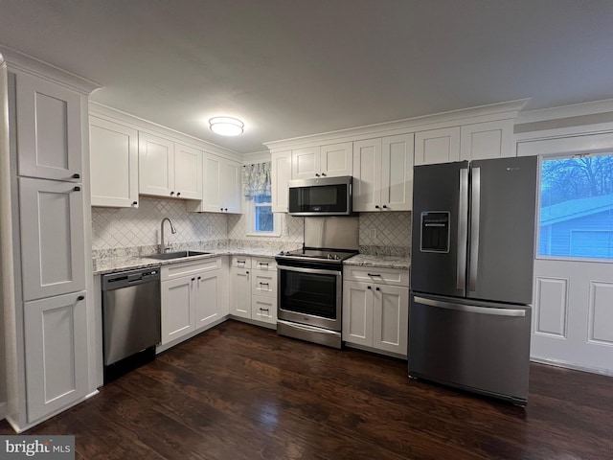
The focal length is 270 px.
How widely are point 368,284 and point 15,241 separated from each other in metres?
2.73

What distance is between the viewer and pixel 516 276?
2002 millimetres

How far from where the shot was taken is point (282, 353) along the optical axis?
2809 mm

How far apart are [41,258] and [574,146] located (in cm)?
446

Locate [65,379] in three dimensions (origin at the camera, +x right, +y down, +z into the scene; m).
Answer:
(-1.72, 1.07, 1.92)

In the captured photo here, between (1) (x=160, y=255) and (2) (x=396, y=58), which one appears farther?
(1) (x=160, y=255)

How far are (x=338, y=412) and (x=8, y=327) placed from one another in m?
2.28

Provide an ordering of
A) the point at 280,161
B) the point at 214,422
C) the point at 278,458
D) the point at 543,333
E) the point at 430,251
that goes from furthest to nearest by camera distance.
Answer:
the point at 280,161
the point at 543,333
the point at 430,251
the point at 214,422
the point at 278,458

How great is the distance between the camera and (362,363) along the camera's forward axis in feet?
8.62

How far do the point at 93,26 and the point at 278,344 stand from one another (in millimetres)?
2962

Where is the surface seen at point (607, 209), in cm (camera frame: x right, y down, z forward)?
(280, -19, 250)

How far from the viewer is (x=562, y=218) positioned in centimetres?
266

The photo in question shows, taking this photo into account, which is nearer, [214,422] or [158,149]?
[214,422]

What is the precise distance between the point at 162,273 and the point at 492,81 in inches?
130

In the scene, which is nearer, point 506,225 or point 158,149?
point 506,225

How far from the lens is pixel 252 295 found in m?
3.47

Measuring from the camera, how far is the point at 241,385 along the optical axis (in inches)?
88.3

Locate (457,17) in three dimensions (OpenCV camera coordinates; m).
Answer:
(0.76, -1.07, 1.36)

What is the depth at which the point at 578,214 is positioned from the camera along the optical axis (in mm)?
2604

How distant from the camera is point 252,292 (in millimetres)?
3471

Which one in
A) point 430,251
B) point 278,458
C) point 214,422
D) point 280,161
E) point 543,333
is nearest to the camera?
point 278,458

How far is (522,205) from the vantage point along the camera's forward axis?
1.98 m

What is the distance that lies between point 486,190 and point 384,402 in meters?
1.80
